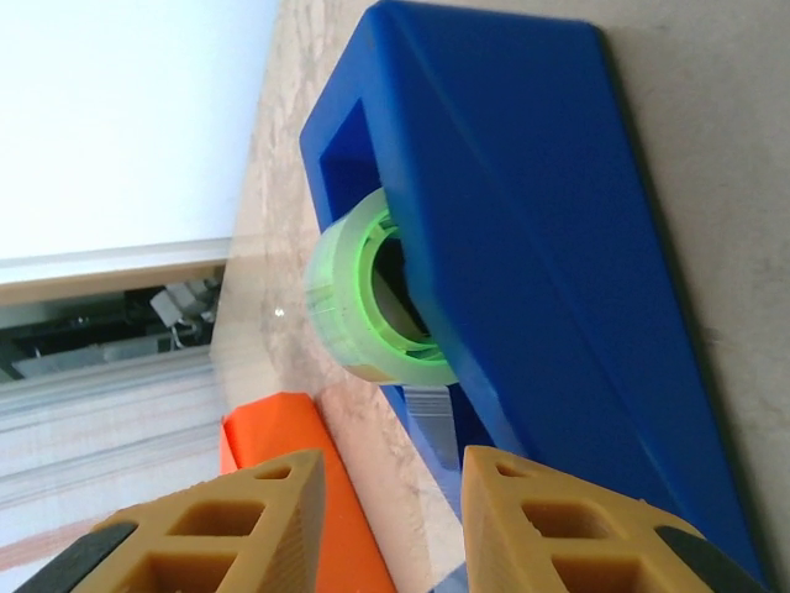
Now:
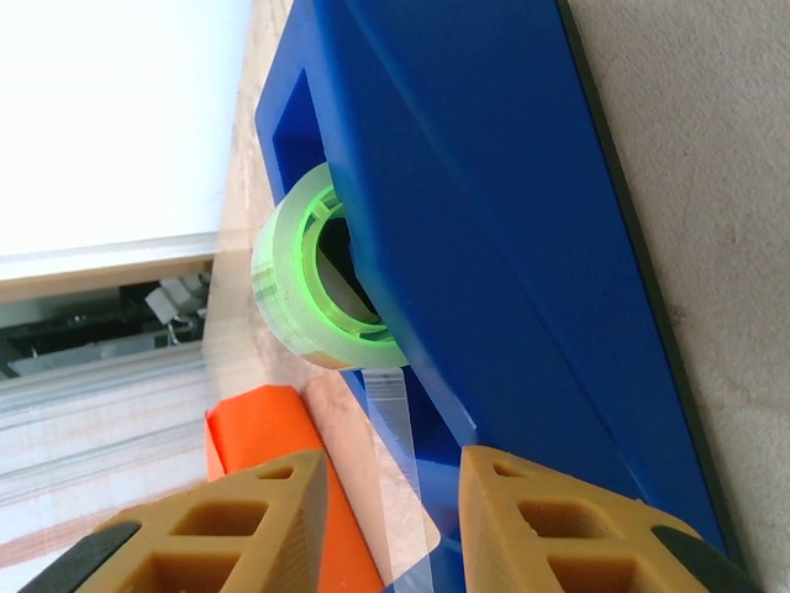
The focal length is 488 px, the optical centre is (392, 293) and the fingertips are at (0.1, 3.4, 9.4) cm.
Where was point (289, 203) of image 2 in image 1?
[349, 224]
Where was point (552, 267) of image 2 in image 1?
[593, 288]
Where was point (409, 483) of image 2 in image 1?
[444, 495]
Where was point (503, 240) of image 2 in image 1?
[547, 262]
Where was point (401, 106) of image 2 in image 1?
[456, 137]
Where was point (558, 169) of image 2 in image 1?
[599, 196]
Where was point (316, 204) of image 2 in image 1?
[373, 226]
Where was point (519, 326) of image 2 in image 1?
[562, 345]
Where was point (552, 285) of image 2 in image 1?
[593, 305]
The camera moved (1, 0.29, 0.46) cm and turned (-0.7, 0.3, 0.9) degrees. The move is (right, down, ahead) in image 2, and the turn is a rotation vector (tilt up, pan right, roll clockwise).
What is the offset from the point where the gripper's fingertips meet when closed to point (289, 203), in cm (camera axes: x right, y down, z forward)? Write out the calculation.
Same point in image 1: (349, 224)
Lens distortion: small
Without the rotation = (349, 224) rotated by (0.7, -0.3, -0.9) degrees = (345, 219)
Disparity in x = 345 - 289 = 56 px
Pixels from centre = 345 - 392 = -47 px
Depth = (focal length * move right - pixels from centre * move ahead) / disparity = (488 * 1 - (-47) * 0.46) / 56 = (488 - (-21.62)) / 56 = 509.62 / 56 = 9.1 cm
Right of the camera = (x - centre x) * depth / focal length = (289 - 392) * 9.1 / 488 = -1.9 cm
Down from the camera = (y - centre y) * depth / focal length = (203 - 293) * 9.1 / 488 = -1.7 cm
From the fingertips = (right, down, depth) - fingertips = (-1.9, -1.7, 9.1) - (0.1, 3.4, 9.4) = (-2.0, -5.1, -0.3) cm
Between the fingers? no
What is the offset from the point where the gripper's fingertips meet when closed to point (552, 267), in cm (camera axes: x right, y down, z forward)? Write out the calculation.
Same point in image 1: (593, 288)
Lens distortion: small
Without the rotation = (593, 288) rotated by (0.7, -0.3, -0.9) degrees = (590, 279)
Disparity in x = 590 - 552 = 38 px
Pixels from centre = 590 - 392 = 198 px
Depth = (focal length * move right - pixels from centre * move ahead) / disparity = (488 * 1 - 198 * 0.46) / 38 = (488 - 91.08) / 38 = 396.92 / 38 = 10.4 cm
Right of the camera = (x - centre x) * depth / focal length = (552 - 392) * 10.4 / 488 = 3.4 cm
Down from the camera = (y - centre y) * depth / focal length = (267 - 293) * 10.4 / 488 = -0.6 cm
From the fingertips = (right, down, depth) - fingertips = (3.4, -0.6, 10.4) - (0.1, 3.4, 9.4) = (3.3, -4.0, 1.0) cm
Between the fingers? no
